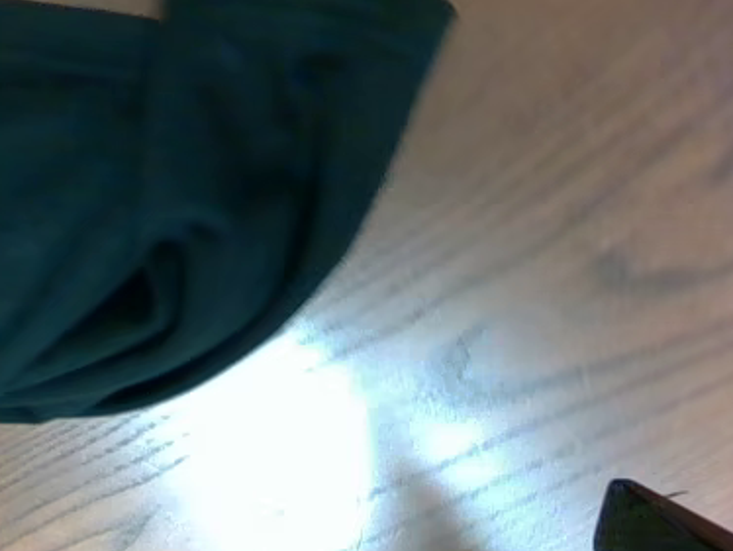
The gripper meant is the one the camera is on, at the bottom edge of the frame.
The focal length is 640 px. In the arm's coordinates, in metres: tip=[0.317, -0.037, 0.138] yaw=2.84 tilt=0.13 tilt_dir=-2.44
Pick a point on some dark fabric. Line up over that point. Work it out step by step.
Dark fabric: pixel (38, 200)
Spot straight below the gripper: (253, 273)
Gap right in the image ≈ -0.073 m
Gap up in the image ≈ 0.027 m
Image right, in the arm's axes = (cos(yaw), sin(yaw)) = (cos(2.84), sin(2.84)) = (-0.955, 0.297)
Image up, in the arm's axes = (-sin(yaw), cos(yaw)) = (-0.297, -0.955)
Move = gap right × image right + gap up × image up = -0.073 × (-0.955, 0.297) + 0.027 × (-0.297, -0.955) = (0.062, -0.047) m
Goal = tip + move = (0.317, -0.037) + (0.062, -0.047) = (0.379, -0.084) m
Length of the move = √(0.062² + (-0.047)²) = 0.078 m
Lined up to begin with (within 0.02 m)? 0.078 ≥ 0.02, so no
